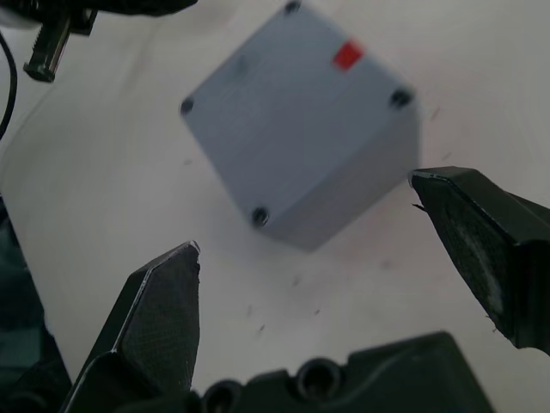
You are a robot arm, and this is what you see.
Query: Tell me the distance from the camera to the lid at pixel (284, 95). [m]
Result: 0.134
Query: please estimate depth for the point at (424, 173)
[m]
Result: 0.090
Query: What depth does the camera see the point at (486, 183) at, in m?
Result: 0.073
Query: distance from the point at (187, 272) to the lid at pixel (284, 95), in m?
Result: 0.079
